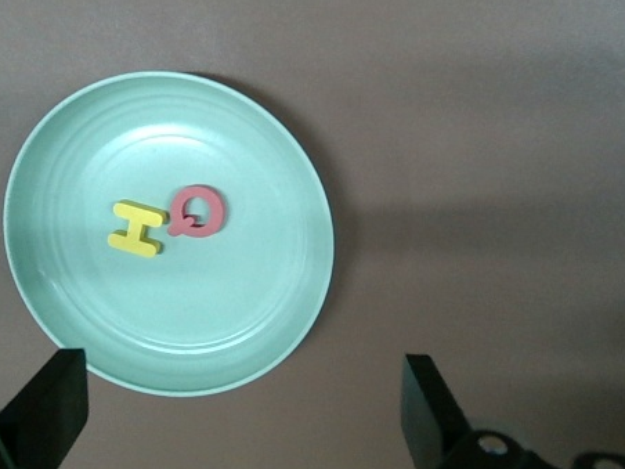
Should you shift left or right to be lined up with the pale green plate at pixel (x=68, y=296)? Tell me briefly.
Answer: Left, no doubt.
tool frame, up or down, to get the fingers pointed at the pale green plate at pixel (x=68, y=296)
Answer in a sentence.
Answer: You'd move down.
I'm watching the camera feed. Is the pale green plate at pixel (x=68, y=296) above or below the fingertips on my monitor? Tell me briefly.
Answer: In the image, the pale green plate at pixel (x=68, y=296) is above the fingertips.
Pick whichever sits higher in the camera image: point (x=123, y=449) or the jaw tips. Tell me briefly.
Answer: In the camera image, the jaw tips appear higher than point (x=123, y=449).
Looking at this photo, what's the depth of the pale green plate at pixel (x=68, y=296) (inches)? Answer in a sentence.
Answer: That's 13.5 inches.
